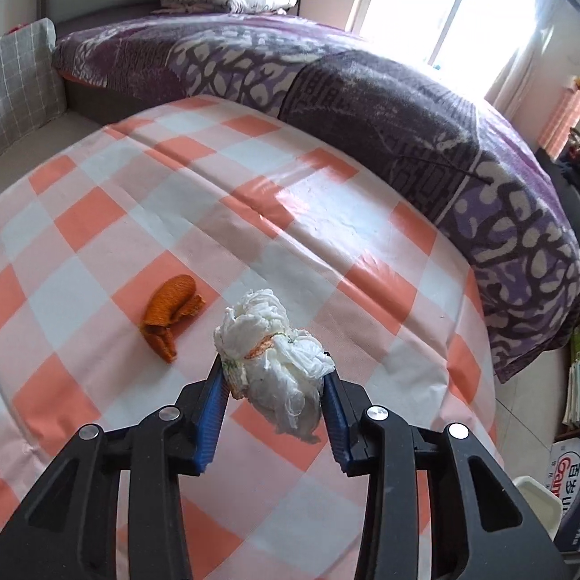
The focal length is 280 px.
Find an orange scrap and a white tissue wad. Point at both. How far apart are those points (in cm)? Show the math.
Orange scrap: pixel (175, 301), depth ≈ 15.8 cm
White tissue wad: pixel (275, 366), depth ≈ 10.5 cm
Offset in the image plane ≈ 6.4 cm
Depth offset = 15.8 − 10.5 = 5.3 cm
Distance = √(offset in the image plane² + depth offset²) = √(6.4² + 5.3²) = 8.3 cm
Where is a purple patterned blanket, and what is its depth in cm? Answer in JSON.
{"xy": [444, 149], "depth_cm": 25.6}
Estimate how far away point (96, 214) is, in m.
0.196
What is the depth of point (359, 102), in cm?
27.7
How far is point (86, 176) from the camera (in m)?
0.215
